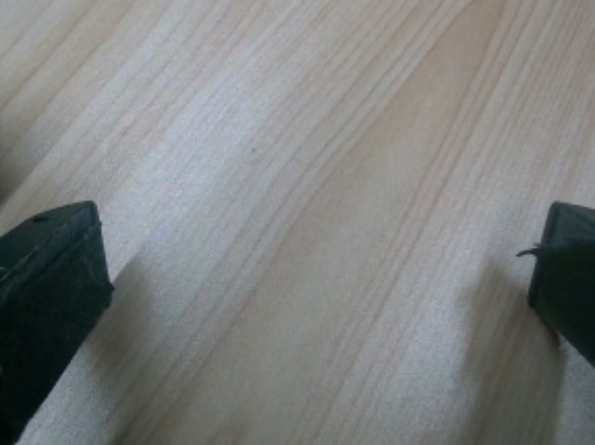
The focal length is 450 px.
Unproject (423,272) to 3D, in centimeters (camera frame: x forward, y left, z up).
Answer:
(9.9, -2.8, -1.1)

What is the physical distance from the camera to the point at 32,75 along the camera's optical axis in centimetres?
11.8

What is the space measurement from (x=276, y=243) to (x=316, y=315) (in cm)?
1.8

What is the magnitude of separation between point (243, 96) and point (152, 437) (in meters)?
0.082

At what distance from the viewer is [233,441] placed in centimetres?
8.5

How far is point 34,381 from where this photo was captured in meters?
0.063

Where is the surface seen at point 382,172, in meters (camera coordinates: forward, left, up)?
(0.109, -0.020, 0.012)

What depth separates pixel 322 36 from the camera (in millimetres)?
126

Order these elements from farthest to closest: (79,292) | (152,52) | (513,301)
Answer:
(152,52), (513,301), (79,292)

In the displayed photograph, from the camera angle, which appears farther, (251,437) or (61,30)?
(61,30)

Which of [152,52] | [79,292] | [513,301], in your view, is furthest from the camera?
[152,52]

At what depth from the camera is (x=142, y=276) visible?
0.097 m

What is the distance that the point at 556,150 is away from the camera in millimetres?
113

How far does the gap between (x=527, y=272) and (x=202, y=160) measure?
0.259 feet

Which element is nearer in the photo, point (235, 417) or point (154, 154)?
point (235, 417)

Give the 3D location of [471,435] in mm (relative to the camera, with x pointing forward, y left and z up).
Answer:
(86, -33, -41)

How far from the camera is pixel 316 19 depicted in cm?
12.9

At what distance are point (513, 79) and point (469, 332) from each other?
71 mm

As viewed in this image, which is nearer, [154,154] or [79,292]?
[79,292]

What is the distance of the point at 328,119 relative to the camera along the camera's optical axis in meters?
0.115

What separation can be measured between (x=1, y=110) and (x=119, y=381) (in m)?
0.077

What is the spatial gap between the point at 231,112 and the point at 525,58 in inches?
3.23

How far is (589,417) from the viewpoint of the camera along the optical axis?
88 mm
